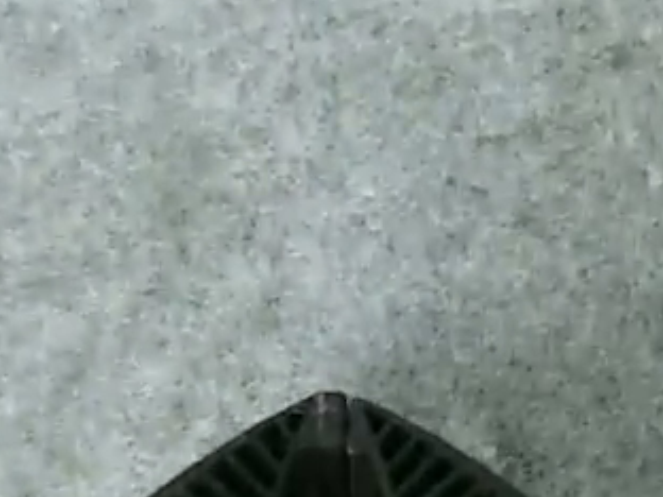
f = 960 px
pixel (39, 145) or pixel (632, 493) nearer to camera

Pixel (632, 493).

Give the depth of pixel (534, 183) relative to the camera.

5.1 in.

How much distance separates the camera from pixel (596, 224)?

5.1 in.

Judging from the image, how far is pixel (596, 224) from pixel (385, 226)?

1.1 in.

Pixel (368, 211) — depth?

5.3 in.

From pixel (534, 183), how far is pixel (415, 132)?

0.7 in.

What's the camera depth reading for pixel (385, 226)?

5.3 in.

